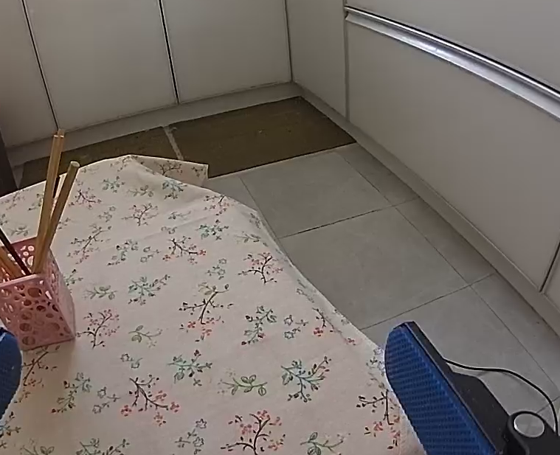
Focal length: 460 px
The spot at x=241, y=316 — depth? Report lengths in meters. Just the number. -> 0.479
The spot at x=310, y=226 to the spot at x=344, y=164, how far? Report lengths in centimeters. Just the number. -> 28.2
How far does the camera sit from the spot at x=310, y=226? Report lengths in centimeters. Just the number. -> 102.9
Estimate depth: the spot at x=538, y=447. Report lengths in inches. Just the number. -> 2.6
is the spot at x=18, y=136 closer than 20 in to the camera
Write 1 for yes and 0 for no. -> 0
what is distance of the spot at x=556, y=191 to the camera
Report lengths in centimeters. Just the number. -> 61.6
